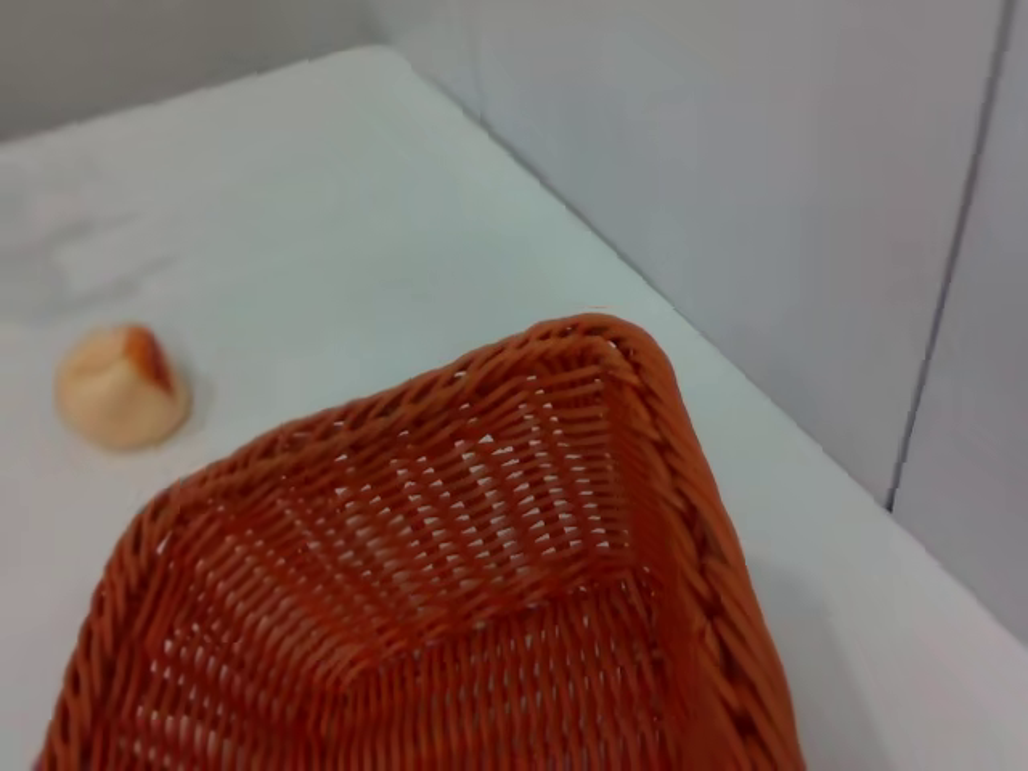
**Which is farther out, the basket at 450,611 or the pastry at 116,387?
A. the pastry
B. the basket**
A. the pastry

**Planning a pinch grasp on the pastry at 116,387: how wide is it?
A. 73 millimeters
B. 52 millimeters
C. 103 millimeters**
B. 52 millimeters

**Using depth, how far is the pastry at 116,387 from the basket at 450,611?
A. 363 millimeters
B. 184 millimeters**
B. 184 millimeters

